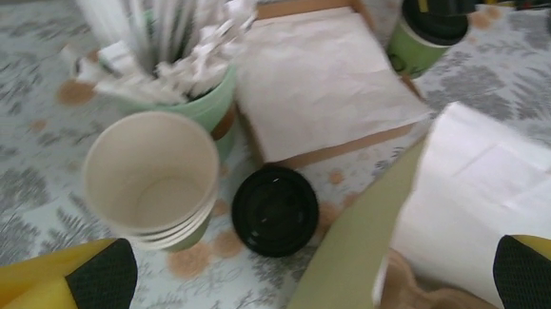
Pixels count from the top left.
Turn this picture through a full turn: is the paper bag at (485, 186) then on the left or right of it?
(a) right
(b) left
(a) right
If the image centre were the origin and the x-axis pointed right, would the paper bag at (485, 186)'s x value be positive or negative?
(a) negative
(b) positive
(b) positive
